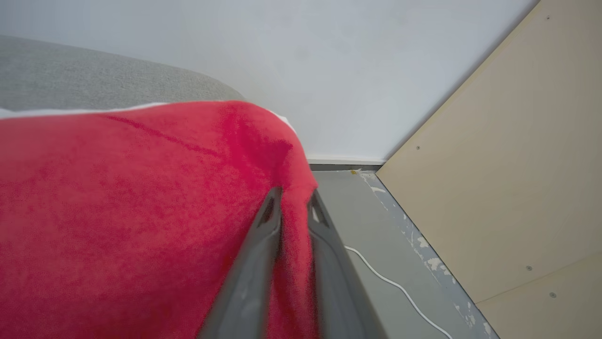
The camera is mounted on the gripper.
Operator: From the camera, how far is point column 498, row 100? No need to be exact.
Robot: I'd say 63 cm.
Operator: At what distance from the camera does point column 547, row 155 appear? No need to be exact.
Robot: That's 55 cm.
Operator: Has the beige board at pixel column 508, row 165 got more than 90 cm of space between it and the camera?
Robot: no
Operator: Range to point column 520, row 219? No need to be exact.
Robot: The camera is 59 cm from point column 520, row 219.
Operator: is point column 505, row 262 behind point column 439, row 117 depth-wise
Robot: no
Operator: What is the true 3D distance from the beige board at pixel column 508, row 165 to point column 439, row 117? No need to be exact.
Robot: About 25 cm, straight-line.
Operator: Range to point column 495, row 210? No need to be exact.
Robot: I'd estimate 64 cm.
Operator: Give me the depth of point column 526, row 72. No need to be exact.
Robot: Its depth is about 57 cm.
